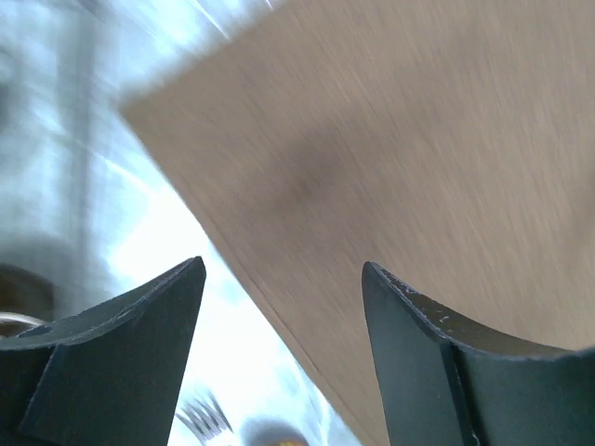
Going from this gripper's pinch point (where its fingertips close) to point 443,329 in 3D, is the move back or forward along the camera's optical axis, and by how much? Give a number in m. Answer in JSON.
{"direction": "back", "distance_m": 0.070}

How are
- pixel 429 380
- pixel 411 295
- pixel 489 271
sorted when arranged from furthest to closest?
pixel 489 271
pixel 411 295
pixel 429 380

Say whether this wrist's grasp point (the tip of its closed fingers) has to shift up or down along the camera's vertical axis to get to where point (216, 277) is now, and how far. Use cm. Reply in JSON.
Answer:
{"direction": "down", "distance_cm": 2.3}

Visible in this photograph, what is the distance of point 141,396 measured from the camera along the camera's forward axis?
0.093 m

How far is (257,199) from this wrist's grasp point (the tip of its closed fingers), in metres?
0.141

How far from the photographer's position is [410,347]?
0.087m

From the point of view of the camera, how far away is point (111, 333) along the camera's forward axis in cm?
7.7

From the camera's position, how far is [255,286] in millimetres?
290

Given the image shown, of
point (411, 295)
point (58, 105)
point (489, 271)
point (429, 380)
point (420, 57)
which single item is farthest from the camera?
point (489, 271)

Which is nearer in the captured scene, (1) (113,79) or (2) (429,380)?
(2) (429,380)

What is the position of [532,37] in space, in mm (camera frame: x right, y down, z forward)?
(195, -155, 296)

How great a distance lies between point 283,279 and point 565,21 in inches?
12.41

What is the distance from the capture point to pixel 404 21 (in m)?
0.283

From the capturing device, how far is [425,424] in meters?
0.078

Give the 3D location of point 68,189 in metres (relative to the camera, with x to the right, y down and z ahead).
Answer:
(-0.168, -0.027, 0.266)

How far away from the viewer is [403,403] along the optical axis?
9.3 cm

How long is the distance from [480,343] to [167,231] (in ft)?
0.813

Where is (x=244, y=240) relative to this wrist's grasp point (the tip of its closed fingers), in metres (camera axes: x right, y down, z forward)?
(-0.034, -0.006, 0.136)

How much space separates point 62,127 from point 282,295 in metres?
0.205

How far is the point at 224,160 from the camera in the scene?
0.277 metres

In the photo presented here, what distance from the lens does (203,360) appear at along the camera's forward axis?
291mm

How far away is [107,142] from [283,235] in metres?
0.148

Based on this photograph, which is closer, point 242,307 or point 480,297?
point 242,307

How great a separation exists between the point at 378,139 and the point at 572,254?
205mm

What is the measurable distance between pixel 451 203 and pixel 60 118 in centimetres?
30.8

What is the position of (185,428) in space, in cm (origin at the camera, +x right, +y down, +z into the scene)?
(-9.1, 16.6, 29.5)
